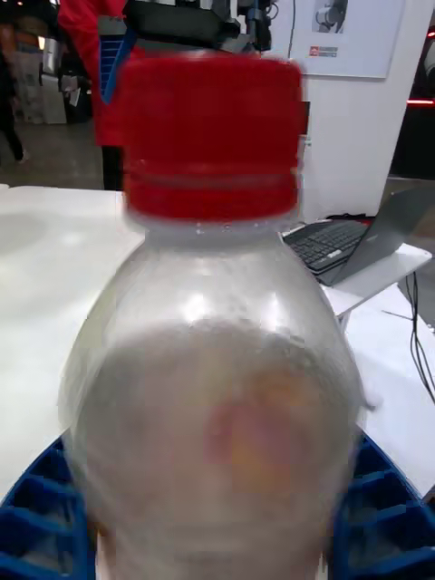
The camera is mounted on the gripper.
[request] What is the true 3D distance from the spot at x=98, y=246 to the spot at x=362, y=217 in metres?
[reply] 2.51 m.
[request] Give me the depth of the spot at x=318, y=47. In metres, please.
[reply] 2.10 m.
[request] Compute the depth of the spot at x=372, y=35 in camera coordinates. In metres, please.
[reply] 2.04 m.
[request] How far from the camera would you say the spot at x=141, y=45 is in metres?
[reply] 0.43 m.
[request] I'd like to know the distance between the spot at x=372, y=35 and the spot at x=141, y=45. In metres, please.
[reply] 2.24 m.
